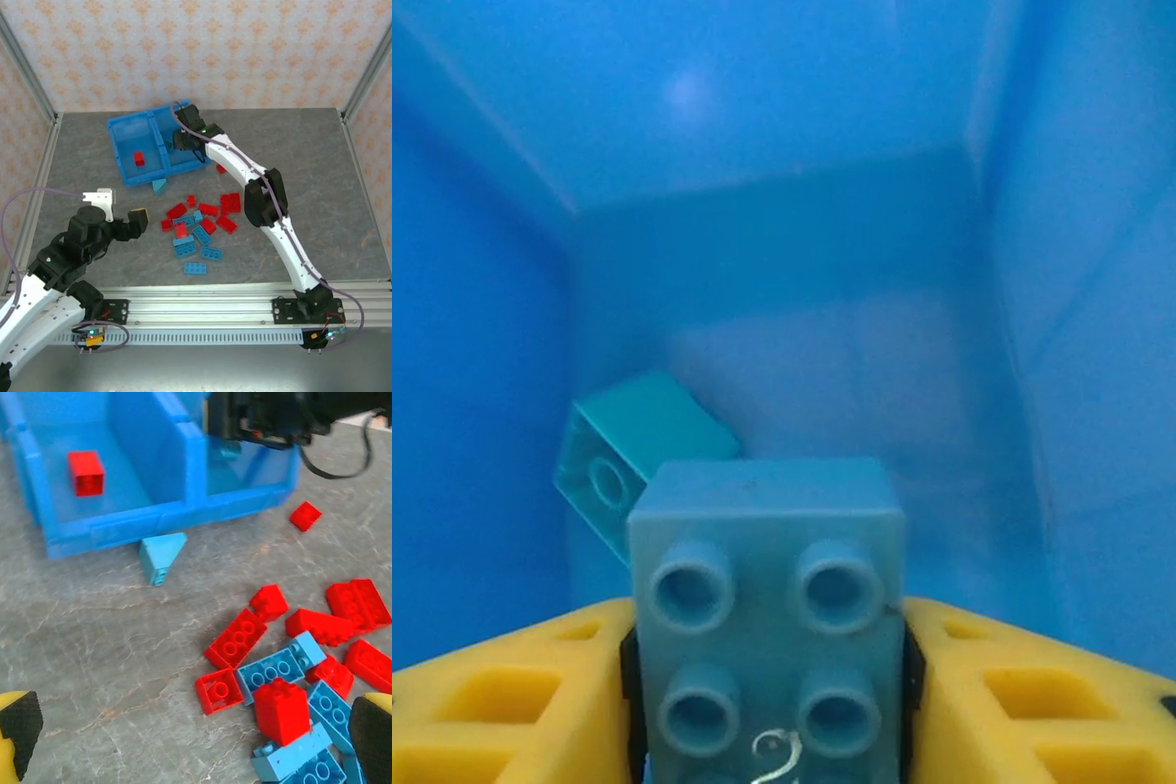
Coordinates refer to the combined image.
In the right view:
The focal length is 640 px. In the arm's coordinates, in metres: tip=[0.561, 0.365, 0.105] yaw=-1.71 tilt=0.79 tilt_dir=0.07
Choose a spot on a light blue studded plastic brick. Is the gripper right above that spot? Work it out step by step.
Light blue studded plastic brick: pixel (765, 539)
Going straight down, the gripper lands at: (773, 626)
Gap right in the picture: about 0.005 m
Gap up in the picture: about 0.011 m
Picture right, in the arm's axes = (cos(yaw), sin(yaw)) = (cos(-1.71), sin(-1.71)) = (-0.139, -0.990)
Picture up, in the arm's axes = (-sin(yaw), cos(yaw)) = (0.990, -0.139)
Move = gap right * picture right + gap up * picture up = 0.005 * (-0.139, -0.990) + 0.011 * (0.990, -0.139) = (0.010, -0.006) m
Goal = tip + move = (0.561, 0.365) + (0.010, -0.006) = (0.571, 0.359) m
Distance to move = sqrt(0.010^2 + (-0.006)^2) = 0.012 m
Lined up (within 0.02 m)? 0.012 < 0.02, so yes
